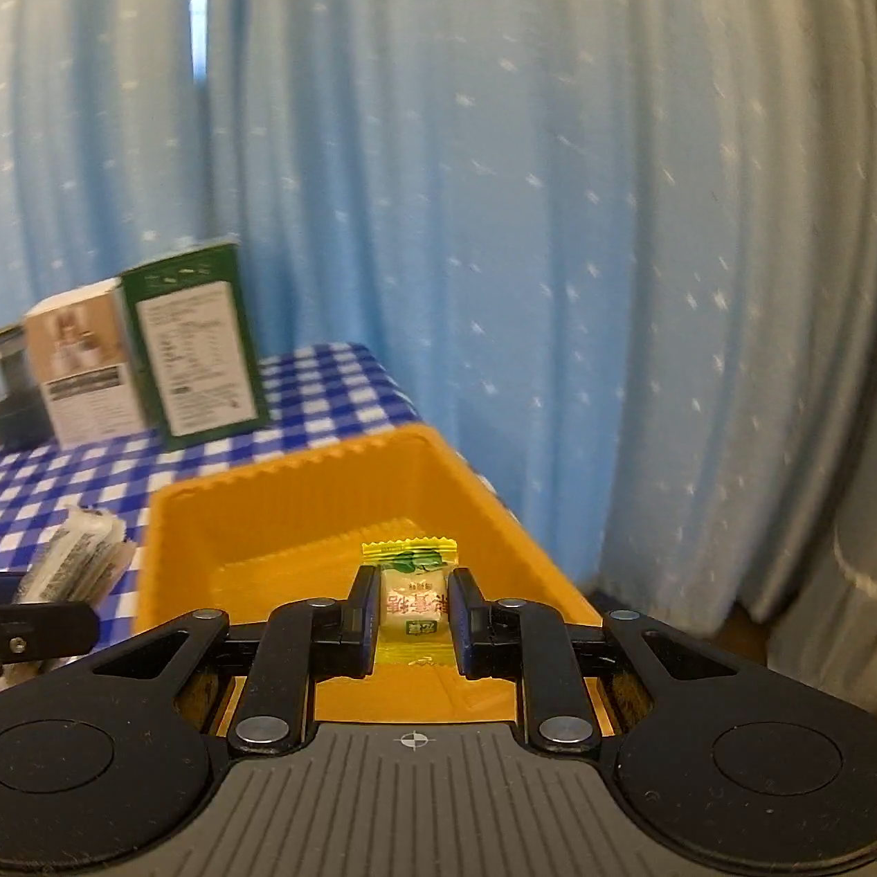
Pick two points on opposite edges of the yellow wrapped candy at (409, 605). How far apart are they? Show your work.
Actual size ≈ 3.6 cm
Opposite edges: (409, 538), (409, 666)
Size in the image = 666 - 538 = 128 px
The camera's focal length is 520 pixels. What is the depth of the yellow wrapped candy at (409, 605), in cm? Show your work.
Depth = focal length × actual size / size in the image = 520 × 3.6 / 128 = 14.6 cm
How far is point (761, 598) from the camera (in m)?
1.04
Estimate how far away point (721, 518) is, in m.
0.93
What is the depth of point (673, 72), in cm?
56.3
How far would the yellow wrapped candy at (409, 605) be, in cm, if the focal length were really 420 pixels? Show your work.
Depth = focal length × actual size / size in the image = 420 × 3.6 / 128 = 11.8 cm
